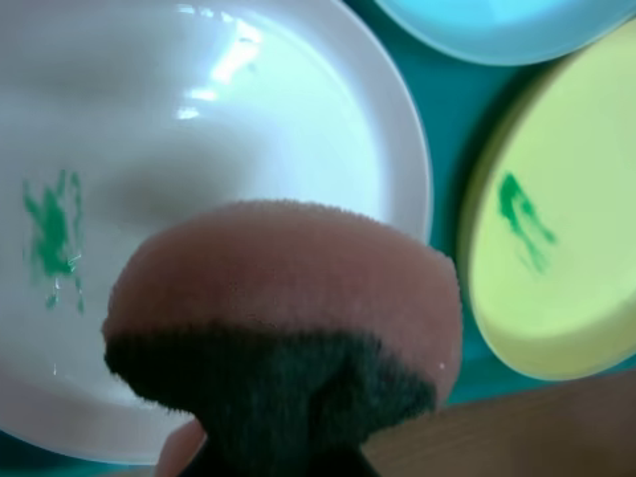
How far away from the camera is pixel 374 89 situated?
0.528 ft

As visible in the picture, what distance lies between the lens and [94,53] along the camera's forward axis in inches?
5.14

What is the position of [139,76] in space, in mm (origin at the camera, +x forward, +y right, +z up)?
(139, -60, 54)

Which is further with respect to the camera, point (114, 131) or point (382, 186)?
point (382, 186)

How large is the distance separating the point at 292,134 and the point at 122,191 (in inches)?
2.61

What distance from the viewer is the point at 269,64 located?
0.153 m

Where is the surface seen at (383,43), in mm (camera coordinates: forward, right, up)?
(169, 25, 75)

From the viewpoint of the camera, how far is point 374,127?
17.2 centimetres

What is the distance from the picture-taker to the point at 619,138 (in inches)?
9.15

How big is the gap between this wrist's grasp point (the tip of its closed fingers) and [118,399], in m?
0.114

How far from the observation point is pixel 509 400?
28.3 centimetres

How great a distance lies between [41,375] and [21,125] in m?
0.094

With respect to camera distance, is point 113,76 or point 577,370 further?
point 577,370

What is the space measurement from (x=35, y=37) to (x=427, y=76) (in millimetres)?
143

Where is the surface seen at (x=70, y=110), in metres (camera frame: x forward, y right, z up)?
(0.134, -0.081, 0.042)

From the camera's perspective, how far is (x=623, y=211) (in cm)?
25.5

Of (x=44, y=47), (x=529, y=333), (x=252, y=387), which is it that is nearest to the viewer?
(x=252, y=387)

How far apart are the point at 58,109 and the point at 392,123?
0.118 metres

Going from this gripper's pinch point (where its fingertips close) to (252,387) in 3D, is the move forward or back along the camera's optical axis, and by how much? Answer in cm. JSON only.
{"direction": "back", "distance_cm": 3.9}

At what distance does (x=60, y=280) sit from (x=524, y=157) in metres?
0.208

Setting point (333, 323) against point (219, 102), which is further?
point (219, 102)

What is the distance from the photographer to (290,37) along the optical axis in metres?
0.151

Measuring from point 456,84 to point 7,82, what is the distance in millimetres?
168

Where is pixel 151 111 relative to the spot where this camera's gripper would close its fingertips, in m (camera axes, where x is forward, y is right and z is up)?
(0.049, -0.048, 0.078)

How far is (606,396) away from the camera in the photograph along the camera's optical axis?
0.326 metres

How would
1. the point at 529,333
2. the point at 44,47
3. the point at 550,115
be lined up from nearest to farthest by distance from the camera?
the point at 44,47 → the point at 550,115 → the point at 529,333

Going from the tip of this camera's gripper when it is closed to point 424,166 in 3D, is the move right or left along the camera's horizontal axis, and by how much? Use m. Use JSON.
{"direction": "right", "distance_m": 0.051}
